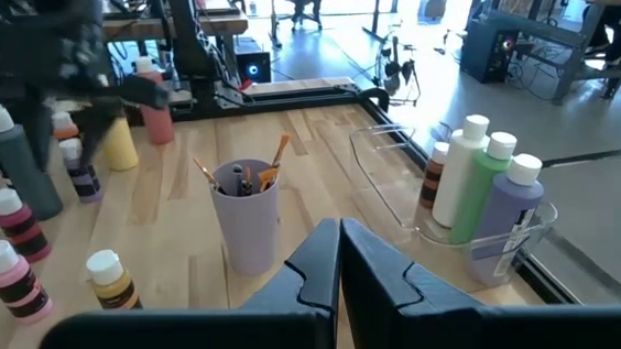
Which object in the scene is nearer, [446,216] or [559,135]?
[446,216]

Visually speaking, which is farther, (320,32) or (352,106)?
(320,32)

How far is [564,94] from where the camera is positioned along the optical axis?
2827 mm

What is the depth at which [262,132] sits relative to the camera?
74.9 cm

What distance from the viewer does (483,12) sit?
327.8 centimetres

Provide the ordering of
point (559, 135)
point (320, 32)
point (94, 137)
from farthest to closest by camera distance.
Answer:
point (320, 32), point (559, 135), point (94, 137)

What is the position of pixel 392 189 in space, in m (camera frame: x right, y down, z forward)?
(0.136, 0.025, 0.592)

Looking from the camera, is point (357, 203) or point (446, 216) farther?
point (357, 203)

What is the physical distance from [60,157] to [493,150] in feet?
2.376

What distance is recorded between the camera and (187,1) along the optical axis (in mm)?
654

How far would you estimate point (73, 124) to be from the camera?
20.19 inches

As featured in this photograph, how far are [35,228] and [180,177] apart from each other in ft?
0.714

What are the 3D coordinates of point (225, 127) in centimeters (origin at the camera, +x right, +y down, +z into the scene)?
(-18.4, -10.2, 77.2)

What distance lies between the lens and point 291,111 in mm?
839

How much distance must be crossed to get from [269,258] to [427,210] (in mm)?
261

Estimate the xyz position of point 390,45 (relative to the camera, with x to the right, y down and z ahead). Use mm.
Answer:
(595, -961, 2649)

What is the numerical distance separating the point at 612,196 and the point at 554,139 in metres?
0.610

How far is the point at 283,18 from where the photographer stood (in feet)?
14.347

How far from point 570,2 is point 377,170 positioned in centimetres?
350.6

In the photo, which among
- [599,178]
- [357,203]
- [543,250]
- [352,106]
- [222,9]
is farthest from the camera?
[599,178]

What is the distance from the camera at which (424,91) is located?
304.3 cm

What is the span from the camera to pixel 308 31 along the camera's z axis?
456.5 centimetres

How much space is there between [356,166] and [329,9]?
465.6cm
